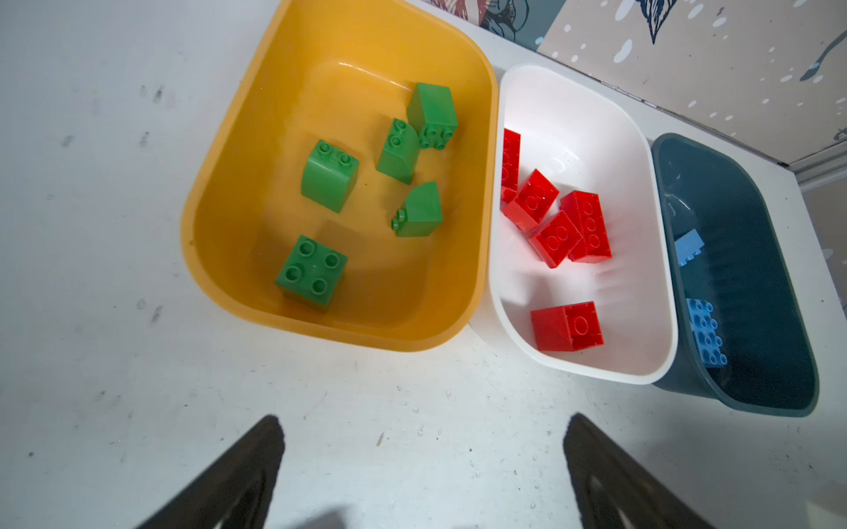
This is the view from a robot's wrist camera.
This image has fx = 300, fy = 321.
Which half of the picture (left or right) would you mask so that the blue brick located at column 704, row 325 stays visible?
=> Left
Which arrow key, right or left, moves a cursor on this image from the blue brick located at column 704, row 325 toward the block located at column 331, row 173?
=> Left
